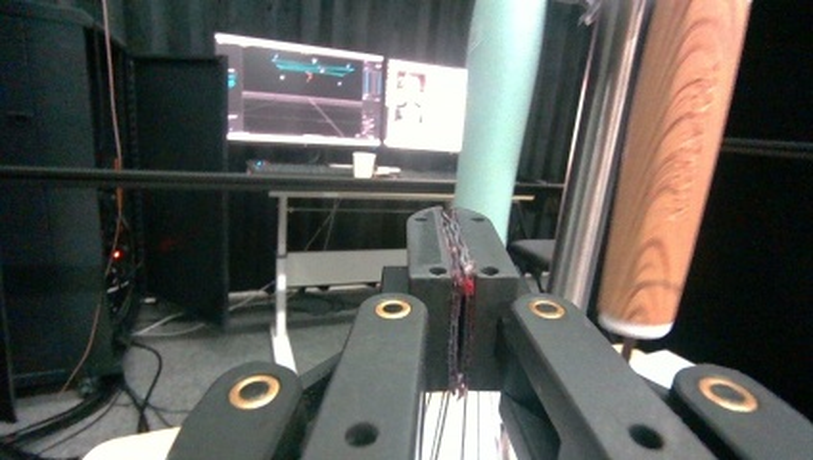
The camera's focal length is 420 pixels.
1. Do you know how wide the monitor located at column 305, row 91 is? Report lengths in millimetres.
It measures about 331 millimetres.
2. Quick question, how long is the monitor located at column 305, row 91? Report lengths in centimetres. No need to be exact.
I'd put the monitor located at column 305, row 91 at 54 centimetres.
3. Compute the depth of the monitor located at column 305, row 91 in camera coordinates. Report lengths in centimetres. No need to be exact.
It's 146 centimetres away.
